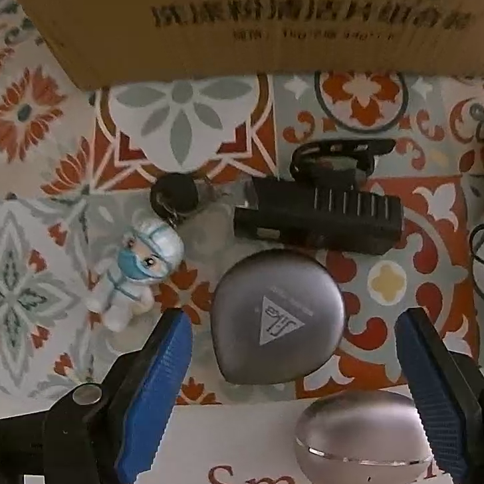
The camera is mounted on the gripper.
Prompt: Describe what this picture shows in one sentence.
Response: A gripper with blue-padded fingers is held over a colourful patterned surface with a grey rounded case, a small figurine in a mask, a black ridged device, a shiny rounded object and a cardboard box.

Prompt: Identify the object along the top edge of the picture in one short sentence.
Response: It is a brown cardboard box with Chinese writing on it.

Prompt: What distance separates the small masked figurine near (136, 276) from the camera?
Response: About 0.153m

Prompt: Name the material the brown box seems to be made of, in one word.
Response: Cardboard

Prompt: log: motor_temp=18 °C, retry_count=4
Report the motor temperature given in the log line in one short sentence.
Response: The motor temperature is 18 °C.

